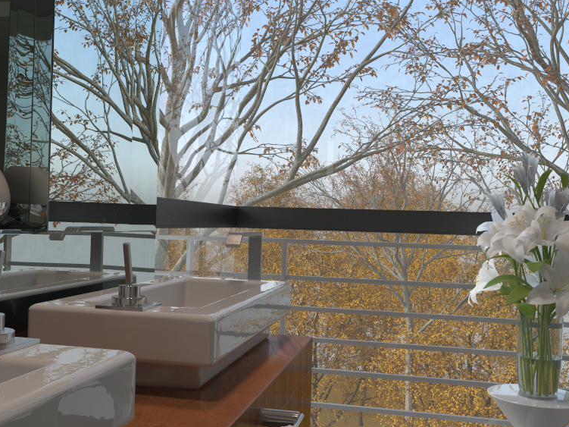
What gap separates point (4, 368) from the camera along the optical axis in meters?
0.73

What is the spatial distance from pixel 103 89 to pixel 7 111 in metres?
0.26

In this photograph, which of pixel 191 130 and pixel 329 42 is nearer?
pixel 191 130

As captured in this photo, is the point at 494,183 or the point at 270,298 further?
the point at 494,183

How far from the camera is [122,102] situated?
5.39 ft

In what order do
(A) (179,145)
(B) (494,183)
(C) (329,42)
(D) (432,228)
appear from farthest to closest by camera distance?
(C) (329,42)
(B) (494,183)
(A) (179,145)
(D) (432,228)

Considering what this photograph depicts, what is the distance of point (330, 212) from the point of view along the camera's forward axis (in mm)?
2821

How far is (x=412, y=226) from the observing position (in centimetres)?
276

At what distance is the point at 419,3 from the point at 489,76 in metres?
0.85

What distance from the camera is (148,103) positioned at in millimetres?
1847

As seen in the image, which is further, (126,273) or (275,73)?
(275,73)

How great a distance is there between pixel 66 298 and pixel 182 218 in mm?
944

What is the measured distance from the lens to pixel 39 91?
1.32 metres

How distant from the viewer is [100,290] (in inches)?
62.5

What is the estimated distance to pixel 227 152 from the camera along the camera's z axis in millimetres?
15396

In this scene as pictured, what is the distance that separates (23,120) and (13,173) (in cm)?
11

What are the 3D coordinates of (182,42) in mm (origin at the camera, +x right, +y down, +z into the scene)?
(-1885, -3136, 12312)

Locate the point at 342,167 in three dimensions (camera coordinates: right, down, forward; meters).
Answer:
(1.30, -1.02, 15.22)

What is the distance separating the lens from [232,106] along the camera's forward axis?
478 cm

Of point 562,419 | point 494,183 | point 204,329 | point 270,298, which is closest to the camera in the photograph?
point 204,329

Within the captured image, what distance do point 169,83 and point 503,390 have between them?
10.1m

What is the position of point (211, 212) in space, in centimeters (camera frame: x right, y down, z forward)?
(-28, 0, 254)

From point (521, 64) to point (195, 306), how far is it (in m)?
15.9
